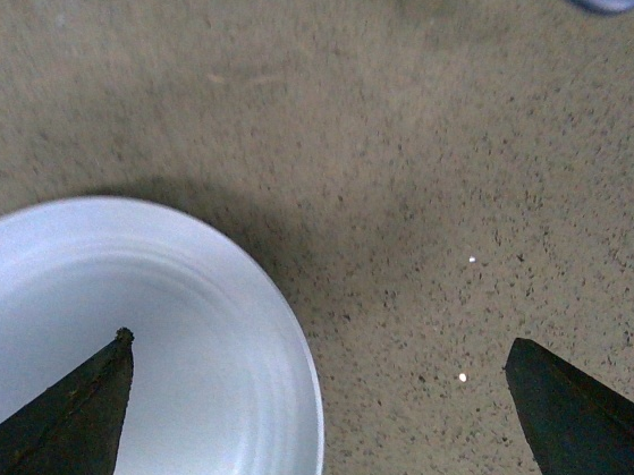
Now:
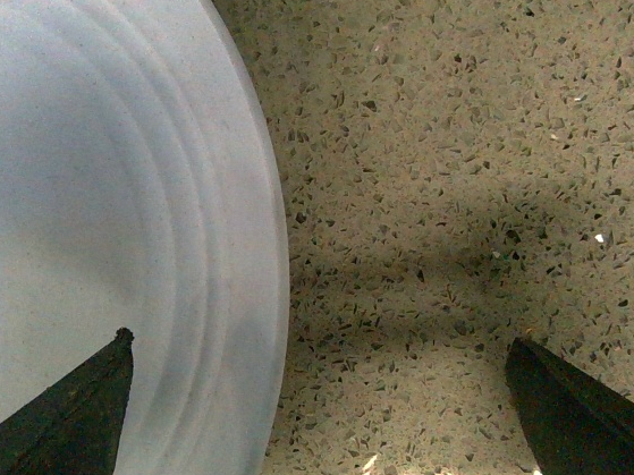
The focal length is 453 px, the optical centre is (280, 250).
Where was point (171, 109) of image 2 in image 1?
[254, 328]
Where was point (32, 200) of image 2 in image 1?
[182, 375]
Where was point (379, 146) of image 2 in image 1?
[353, 338]
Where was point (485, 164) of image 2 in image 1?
[404, 344]
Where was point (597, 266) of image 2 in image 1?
[462, 391]
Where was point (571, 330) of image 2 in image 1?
[454, 425]
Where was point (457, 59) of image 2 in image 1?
[386, 293]
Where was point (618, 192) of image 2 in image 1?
[467, 354]
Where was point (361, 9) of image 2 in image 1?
[338, 271]
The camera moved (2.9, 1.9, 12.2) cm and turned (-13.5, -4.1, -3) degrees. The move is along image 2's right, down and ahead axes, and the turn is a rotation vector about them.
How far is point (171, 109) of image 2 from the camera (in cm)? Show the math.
Match in image 1: (254, 328)
Lens distortion: small
With the camera's turn undone = (254, 328) rotated by (13.5, 4.1, 3) degrees = (285, 220)
Disparity in x = 285 − 171 = 114 px
Pixels from centre = 285 − 280 = 5 px
Depth = (focal length × move right − pixels from centre × move ahead) / disparity = (453 × 2.9 − 5 × 12.2) / 114 = (1313.7 − 61) / 114 = 1252.7 / 114 = 11.0 cm
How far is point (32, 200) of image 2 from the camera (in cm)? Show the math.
Match in image 1: (182, 375)
Lens distortion: small
With the camera's turn undone = (182, 375) rotated by (13.5, 4.1, 3) degrees = (215, 260)
Disparity in x = 215 − 32 = 183 px
Pixels from centre = 215 − 280 = -65 px
Depth = (focal length × move right − pixels from centre × move ahead) / disparity = (453 × 2.9 − (-65) × 12.2) / 183 = (1313.7 − (-793)) / 183 = 2106.7 / 183 = 11.5 cm
